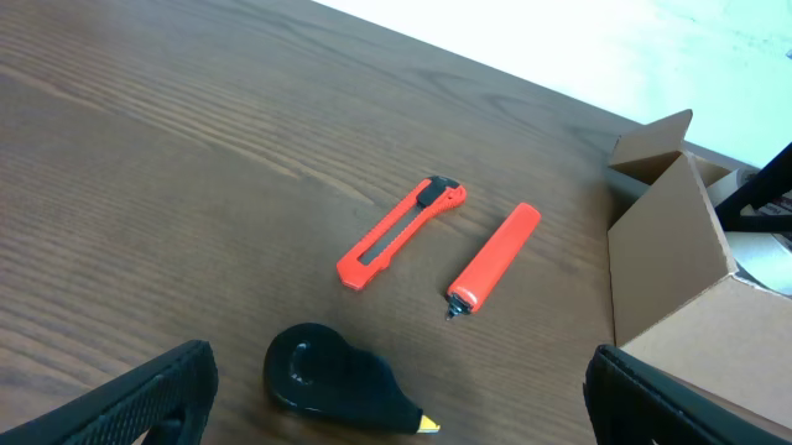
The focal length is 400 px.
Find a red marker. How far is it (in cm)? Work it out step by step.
Position in the image: (468, 291)
Edges: (476, 253), (503, 273)
Span in pixels = √((503 - 476)² + (273 - 253)²) = 34 px
Physical span ≈ 2.2 cm
Depth = focal length × physical span / span in pixels = 400 × 2.2 / 34 = 25.9 cm
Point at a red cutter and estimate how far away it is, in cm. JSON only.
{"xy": [438, 193], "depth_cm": 32.6}
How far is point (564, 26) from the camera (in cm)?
52.3
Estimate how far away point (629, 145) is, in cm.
39.9
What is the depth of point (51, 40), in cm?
34.7
